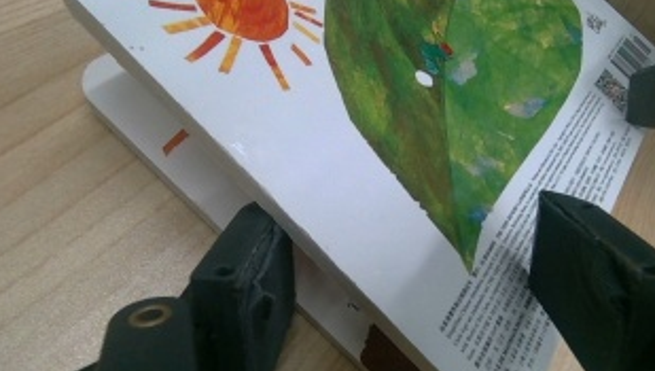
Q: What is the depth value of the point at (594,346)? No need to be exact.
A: about 7 cm
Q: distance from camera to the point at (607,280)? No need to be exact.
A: about 7 cm
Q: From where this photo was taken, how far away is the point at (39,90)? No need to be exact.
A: about 12 cm
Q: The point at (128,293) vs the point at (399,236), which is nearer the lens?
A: the point at (399,236)
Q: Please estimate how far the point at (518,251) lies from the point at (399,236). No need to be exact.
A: about 3 cm
